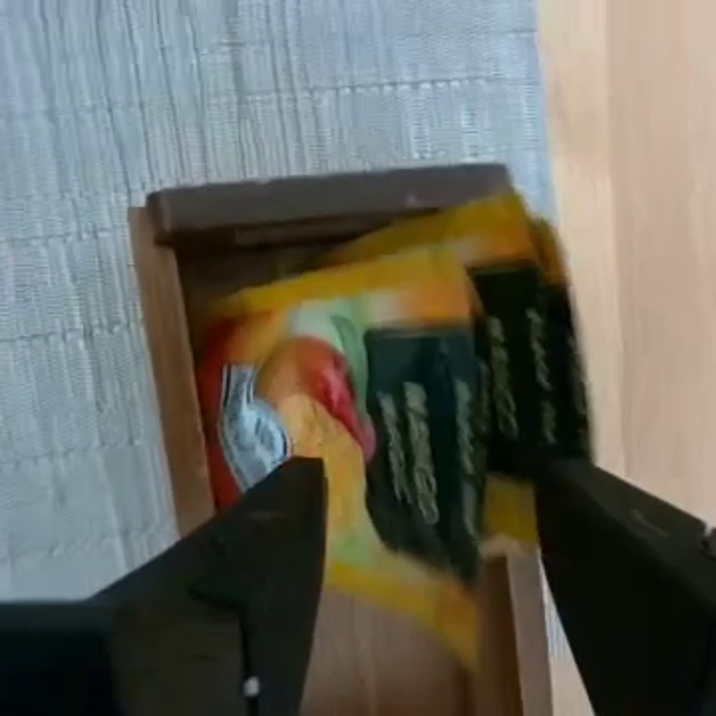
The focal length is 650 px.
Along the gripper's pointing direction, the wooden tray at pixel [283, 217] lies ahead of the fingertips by 51 millimetres.
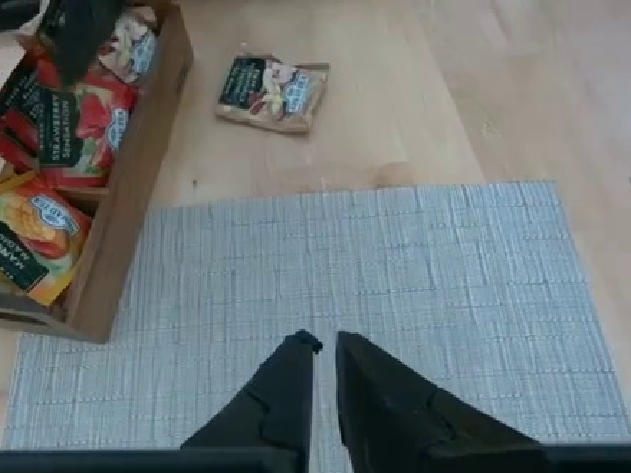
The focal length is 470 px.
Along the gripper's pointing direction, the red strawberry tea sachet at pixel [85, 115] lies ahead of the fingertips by 199 millimetres.
